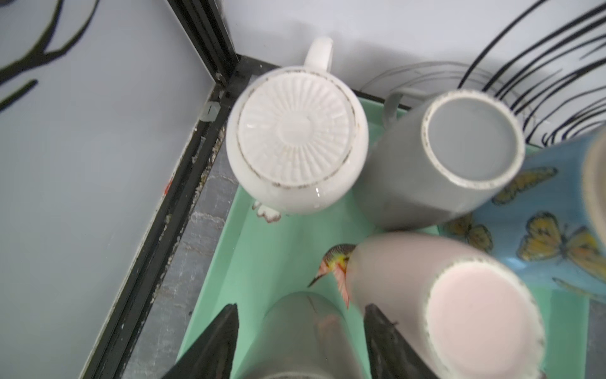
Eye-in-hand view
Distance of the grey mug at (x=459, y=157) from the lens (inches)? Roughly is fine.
4 inches.
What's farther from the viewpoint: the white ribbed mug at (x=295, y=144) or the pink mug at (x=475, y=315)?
The white ribbed mug.
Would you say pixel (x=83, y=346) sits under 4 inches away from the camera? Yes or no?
No.
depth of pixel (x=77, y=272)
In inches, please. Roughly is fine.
8 inches.
